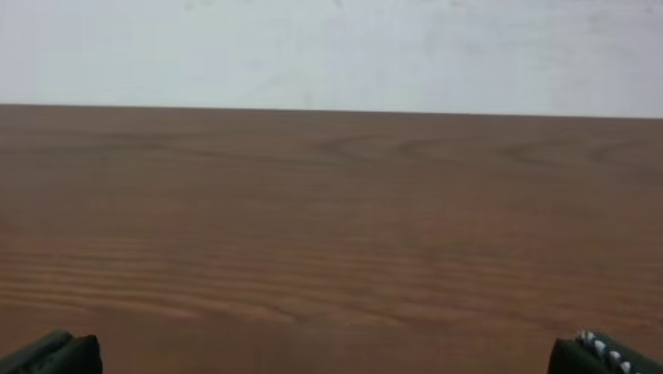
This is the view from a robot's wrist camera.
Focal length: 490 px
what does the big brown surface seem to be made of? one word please wood
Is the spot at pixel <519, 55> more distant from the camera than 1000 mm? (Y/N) N
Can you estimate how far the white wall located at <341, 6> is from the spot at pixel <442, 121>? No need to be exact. 179 mm
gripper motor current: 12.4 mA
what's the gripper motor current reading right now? the gripper motor current is 12.4 mA.
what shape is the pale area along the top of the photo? it's a long, wide strip, roughly a rectangle.
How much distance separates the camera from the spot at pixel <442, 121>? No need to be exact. 593 mm
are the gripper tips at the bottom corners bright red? no, the gripper tips are black or very dark, not bright red.
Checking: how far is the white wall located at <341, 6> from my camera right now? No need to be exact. 551 mm
